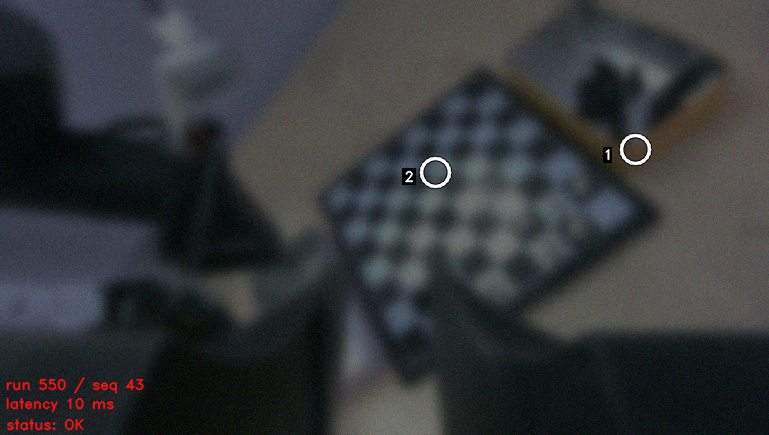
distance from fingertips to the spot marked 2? 33.2 cm in a straight line.
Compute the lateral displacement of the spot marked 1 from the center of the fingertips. Estimate: 21.7 cm right.
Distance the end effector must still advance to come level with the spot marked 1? The spot marked 1 is 18.6 cm ahead.
